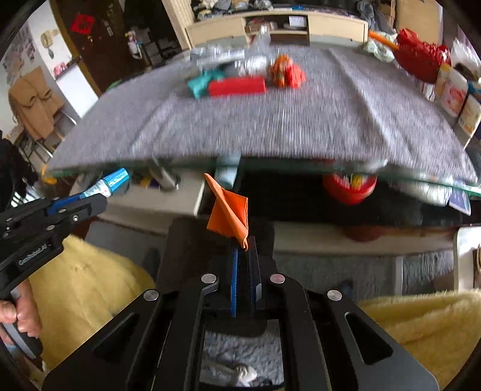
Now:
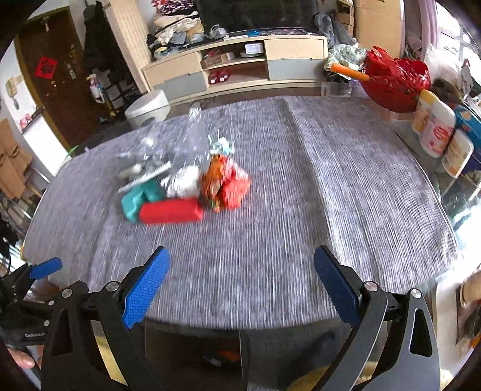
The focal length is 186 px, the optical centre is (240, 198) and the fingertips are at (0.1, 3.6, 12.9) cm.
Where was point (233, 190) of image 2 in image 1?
[296, 73]
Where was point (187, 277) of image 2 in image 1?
[252, 121]
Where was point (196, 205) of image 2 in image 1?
[263, 79]
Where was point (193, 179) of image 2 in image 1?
[263, 64]
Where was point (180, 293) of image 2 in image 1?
[243, 131]
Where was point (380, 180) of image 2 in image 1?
[405, 103]
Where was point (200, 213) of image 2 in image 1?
[265, 86]
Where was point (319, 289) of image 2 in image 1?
[368, 139]
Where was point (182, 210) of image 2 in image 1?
[251, 82]
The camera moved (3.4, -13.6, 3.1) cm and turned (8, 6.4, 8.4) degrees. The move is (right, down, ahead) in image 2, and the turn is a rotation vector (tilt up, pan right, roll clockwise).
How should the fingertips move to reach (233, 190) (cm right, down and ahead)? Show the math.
Same point in image 1: (296, 73)
Lens distortion: too large to triangulate
Depth by eye ≈ 18.7 cm
Right of the camera = (x - centre x) × depth / focal length = (233 - 240) × 18.7 / 186 = -0.7 cm
Down from the camera = (y - centre y) × depth / focal length = (190 - 198) × 18.7 / 186 = -0.8 cm
From the fingertips = (right, down, depth) - fingertips = (-0.7, -0.8, 18.7) - (0.1, 3.6, 12.9) = (-0.8, -4.4, 5.8) cm
Between the fingers? no
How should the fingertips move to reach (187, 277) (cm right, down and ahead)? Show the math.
Same point in image 1: (252, 121)
Lens distortion: too large to triangulate
Depth by eye ≈ 17.0 cm
Right of the camera ≈ -5.3 cm
Down from the camera ≈ 8.0 cm
From the fingertips = (right, down, depth) - fingertips = (-5.3, 8.0, 17.0) - (0.1, 3.6, 12.9) = (-5.4, 4.4, 4.1) cm
Between the fingers? no
